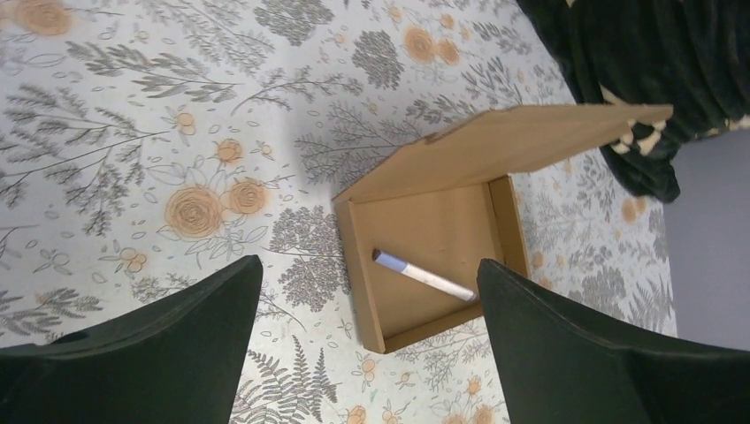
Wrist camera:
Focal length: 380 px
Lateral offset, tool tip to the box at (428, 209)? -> Right 0.055 m
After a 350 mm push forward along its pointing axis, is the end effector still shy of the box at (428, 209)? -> Nope
